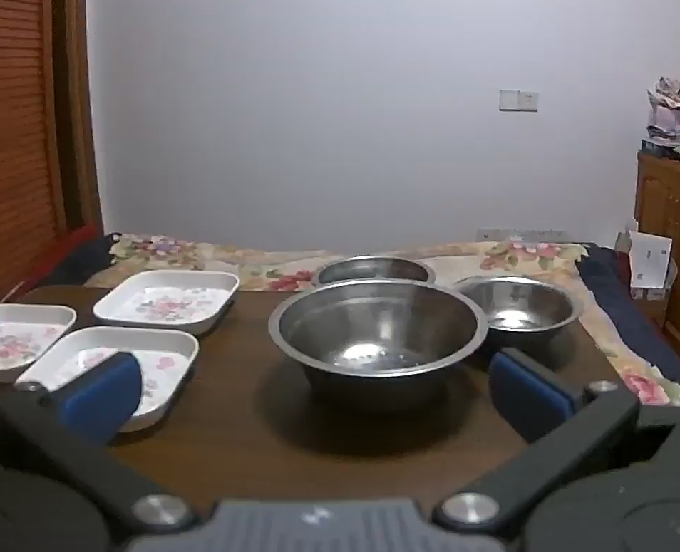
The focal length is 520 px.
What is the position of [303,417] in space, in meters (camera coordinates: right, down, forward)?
(-0.028, 0.109, 0.398)

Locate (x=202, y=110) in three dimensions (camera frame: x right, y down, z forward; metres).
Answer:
(-0.611, -0.734, 2.223)

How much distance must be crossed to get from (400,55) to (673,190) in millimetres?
1262

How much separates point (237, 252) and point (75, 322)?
3.524 feet

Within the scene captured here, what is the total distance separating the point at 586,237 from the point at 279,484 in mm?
2257

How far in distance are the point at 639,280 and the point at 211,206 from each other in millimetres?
1888

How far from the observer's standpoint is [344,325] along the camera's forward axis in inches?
19.25

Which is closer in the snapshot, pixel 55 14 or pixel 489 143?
pixel 55 14

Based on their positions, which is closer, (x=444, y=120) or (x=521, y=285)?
(x=521, y=285)

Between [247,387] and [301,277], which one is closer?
[247,387]

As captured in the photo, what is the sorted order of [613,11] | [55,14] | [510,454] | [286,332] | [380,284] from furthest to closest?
1. [613,11]
2. [55,14]
3. [380,284]
4. [286,332]
5. [510,454]

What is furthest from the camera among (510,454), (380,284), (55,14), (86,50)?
(86,50)

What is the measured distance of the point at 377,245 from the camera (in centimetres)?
235.1

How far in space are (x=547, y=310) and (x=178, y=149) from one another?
2.101 m

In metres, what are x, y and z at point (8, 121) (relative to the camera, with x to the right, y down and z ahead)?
(-0.809, -0.365, 1.064)

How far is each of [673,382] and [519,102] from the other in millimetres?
1552

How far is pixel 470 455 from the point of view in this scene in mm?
345

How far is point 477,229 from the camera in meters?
2.283

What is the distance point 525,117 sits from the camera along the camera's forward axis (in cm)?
209.2

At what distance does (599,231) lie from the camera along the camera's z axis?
221.4 cm

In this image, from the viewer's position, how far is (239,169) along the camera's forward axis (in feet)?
7.537

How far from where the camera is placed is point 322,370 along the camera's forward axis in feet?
1.178

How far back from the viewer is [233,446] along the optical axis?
1.181 feet
